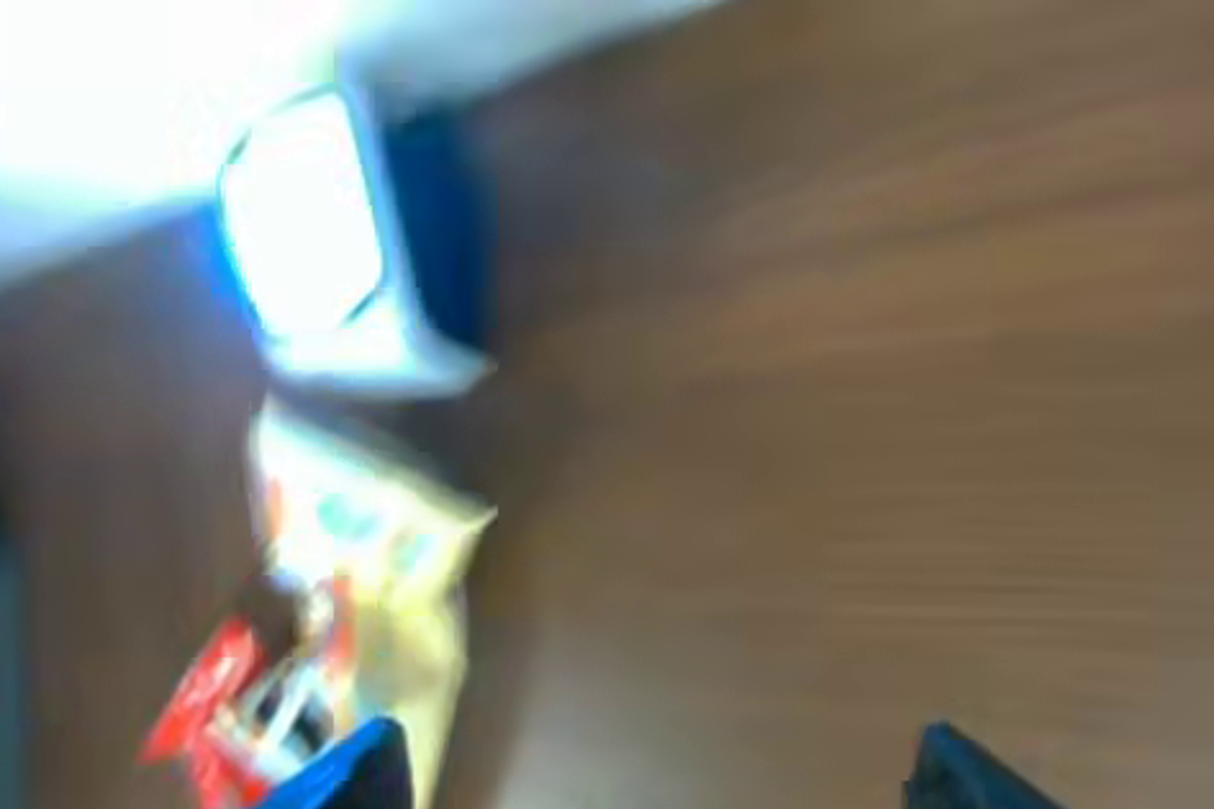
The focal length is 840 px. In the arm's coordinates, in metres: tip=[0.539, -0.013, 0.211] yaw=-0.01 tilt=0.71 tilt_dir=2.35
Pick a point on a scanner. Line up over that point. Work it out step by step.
Scanner: pixel (314, 219)
Spot straight below the gripper: (993, 594)
Offset right in the image ≈ -0.259 m
Offset up in the image ≈ 0.149 m
Image right, in the arm's axes = (cos(yaw), sin(yaw)) = (cos(-0.01), sin(-0.01)) = (1.000, -0.010)
Image up, in the arm's axes = (-sin(yaw), cos(yaw)) = (0.010, 1.000)
Move = offset right × image right + offset up × image up = -0.259 × (1.000, -0.010) + 0.149 × (0.010, 1.000) = (-0.258, 0.152) m
New position = tip + move = (0.539, -0.013) + (-0.258, 0.152) = (0.281, 0.139) m
Distance to move = √((-0.258)² + 0.152²) = 0.299 m
Lined up already (within 0.02 m)? 0.299 ≥ 0.02, so no
